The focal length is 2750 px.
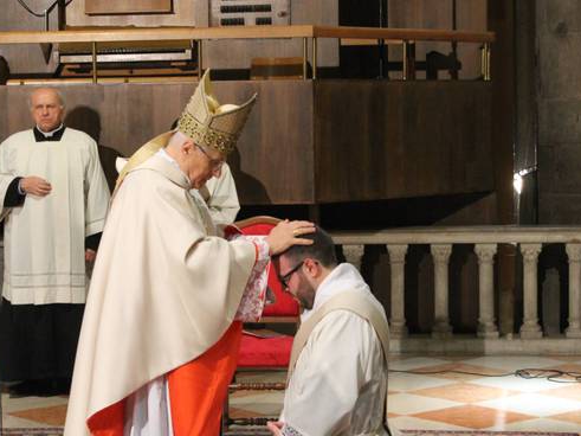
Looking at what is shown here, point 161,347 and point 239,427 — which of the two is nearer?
point 161,347

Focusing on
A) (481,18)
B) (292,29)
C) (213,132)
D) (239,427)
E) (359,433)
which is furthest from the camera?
(481,18)

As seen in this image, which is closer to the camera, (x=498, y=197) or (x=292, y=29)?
(x=292, y=29)

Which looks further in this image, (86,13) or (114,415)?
(86,13)

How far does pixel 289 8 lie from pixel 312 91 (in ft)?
16.3

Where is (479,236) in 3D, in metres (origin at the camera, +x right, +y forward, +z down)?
(1.30, 18.81, 0.13)

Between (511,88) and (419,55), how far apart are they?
92 centimetres

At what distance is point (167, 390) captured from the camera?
1000 centimetres

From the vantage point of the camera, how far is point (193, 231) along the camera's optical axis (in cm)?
980

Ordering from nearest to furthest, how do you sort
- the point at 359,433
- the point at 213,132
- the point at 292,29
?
the point at 359,433, the point at 213,132, the point at 292,29

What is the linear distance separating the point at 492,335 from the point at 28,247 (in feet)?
12.7

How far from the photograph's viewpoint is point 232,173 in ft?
58.6

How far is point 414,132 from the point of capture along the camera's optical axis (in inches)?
759

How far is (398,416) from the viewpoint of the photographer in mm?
14841

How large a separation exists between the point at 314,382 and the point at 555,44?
46.5 ft

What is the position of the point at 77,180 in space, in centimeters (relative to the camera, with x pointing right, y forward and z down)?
(-128, 1652, -22)

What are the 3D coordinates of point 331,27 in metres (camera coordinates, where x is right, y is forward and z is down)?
(0.27, 17.67, -1.22)

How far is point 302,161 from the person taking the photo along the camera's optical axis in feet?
58.8

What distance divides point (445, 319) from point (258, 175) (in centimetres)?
188

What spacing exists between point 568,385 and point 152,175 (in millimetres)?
7062

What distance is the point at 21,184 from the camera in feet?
53.6

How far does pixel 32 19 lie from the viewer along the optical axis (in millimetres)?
22748

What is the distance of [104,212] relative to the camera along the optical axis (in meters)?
16.7
